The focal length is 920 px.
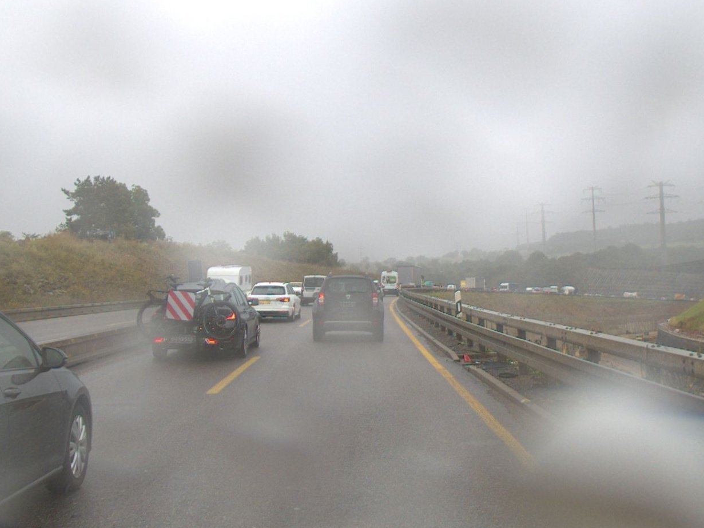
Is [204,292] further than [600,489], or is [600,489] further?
[204,292]

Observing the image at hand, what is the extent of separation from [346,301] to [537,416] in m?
12.3

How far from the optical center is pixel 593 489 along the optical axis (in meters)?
6.71

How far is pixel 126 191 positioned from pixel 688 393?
11540 millimetres

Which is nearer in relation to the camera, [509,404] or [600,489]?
[600,489]

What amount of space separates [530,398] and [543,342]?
1.58 m

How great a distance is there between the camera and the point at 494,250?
19929 mm

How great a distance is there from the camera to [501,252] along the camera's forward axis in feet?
65.4

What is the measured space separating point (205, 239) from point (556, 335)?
7.28 metres

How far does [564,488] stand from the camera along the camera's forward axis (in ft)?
22.7

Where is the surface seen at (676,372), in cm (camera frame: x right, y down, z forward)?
(273, 87, 777)

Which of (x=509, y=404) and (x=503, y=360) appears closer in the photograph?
(x=509, y=404)

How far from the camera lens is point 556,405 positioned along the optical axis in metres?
10.6

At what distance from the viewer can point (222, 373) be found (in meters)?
16.4

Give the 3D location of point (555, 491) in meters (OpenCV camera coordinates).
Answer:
(1.51, 1.60, 6.82)

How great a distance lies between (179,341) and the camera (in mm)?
16328

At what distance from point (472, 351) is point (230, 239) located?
5740 mm

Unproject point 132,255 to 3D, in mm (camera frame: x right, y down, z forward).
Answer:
(-3851, -135, 16233)

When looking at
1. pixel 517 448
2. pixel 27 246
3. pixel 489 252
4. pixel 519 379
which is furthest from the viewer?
pixel 27 246

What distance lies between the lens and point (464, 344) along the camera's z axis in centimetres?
2025

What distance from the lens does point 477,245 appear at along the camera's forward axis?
790 inches

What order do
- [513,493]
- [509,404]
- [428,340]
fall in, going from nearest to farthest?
[513,493] < [509,404] < [428,340]

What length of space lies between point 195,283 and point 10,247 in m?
50.1
